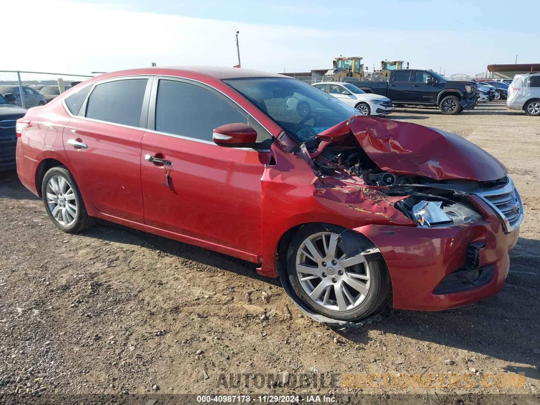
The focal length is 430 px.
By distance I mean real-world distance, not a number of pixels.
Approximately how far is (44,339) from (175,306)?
92 cm

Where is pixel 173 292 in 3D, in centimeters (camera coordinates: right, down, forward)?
(-80, 75, 360)

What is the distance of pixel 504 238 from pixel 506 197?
345 mm

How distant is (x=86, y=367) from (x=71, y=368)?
86 millimetres

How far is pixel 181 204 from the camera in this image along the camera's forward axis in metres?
3.64

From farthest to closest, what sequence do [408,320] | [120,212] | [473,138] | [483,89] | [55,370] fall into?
1. [483,89]
2. [473,138]
3. [120,212]
4. [408,320]
5. [55,370]

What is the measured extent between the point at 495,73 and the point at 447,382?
6327 centimetres

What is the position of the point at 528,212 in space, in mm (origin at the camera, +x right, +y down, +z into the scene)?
(3247, 122, 5414)

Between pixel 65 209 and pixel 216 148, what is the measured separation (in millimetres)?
2315

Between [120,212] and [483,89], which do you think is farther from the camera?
[483,89]

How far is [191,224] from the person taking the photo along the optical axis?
3662 mm

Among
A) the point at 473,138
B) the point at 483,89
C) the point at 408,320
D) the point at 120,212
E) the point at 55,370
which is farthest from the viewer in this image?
the point at 483,89

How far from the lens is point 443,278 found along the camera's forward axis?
2.75m

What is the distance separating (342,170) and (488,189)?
3.36 feet

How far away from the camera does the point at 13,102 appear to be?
8.19m

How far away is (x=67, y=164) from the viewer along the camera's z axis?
4441mm

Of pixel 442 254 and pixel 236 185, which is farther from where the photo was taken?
pixel 236 185

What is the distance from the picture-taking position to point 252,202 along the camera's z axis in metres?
3.24

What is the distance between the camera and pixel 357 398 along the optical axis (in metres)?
2.43

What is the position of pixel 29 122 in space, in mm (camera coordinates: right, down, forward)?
(-2711, -900, 4875)

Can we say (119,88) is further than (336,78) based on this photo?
No

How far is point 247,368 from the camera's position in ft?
8.78

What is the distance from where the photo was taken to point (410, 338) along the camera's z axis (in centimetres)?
295
